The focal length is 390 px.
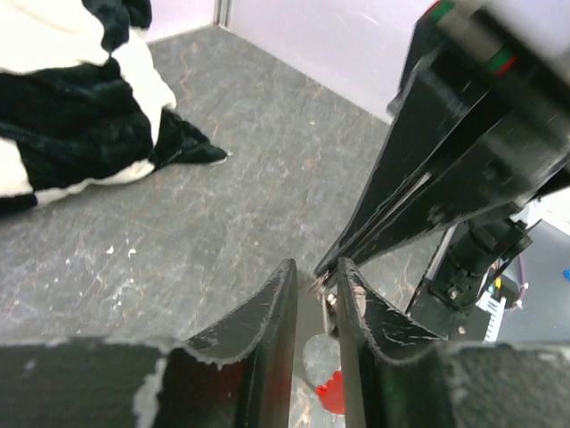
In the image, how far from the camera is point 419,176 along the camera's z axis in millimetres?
137

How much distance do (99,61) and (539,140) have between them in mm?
475

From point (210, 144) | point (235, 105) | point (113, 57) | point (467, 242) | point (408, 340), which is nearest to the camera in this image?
point (408, 340)

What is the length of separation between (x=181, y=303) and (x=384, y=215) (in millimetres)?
366

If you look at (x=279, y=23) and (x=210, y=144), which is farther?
(x=279, y=23)

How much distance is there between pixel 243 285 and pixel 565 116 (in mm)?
436

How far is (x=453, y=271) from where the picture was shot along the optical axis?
577mm

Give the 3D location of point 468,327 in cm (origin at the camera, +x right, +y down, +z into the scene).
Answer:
(26.3, 16.3, 52.7)

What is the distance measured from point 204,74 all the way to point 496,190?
773 mm

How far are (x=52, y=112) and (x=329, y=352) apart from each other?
1.340 feet

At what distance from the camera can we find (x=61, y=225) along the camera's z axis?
1.645ft

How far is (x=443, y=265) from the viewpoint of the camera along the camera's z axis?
1.916 ft

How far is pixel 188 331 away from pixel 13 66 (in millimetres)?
321

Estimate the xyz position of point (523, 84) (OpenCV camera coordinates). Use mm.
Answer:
(69, -37, 104)

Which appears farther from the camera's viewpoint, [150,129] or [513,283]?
[513,283]

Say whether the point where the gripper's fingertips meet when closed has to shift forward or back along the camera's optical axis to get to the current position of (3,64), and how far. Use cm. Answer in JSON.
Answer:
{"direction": "forward", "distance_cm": 24.6}

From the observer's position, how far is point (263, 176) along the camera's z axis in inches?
25.22

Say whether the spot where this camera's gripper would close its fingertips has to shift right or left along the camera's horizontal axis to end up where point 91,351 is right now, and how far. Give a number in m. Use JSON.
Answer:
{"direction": "left", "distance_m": 0.029}

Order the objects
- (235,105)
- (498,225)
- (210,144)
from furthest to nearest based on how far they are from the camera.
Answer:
1. (235,105)
2. (210,144)
3. (498,225)

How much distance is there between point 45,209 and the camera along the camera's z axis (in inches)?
20.13

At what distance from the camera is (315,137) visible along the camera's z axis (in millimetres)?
745

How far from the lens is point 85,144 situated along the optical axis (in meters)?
0.455

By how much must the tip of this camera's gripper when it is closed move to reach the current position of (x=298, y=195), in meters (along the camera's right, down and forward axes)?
(0.012, -0.049, 0.481)

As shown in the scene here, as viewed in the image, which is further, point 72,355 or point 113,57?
point 113,57

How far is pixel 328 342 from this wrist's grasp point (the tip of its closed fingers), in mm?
354

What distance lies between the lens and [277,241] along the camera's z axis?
0.559 metres

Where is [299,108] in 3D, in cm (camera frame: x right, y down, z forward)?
(3.2, -21.9, 80.0)
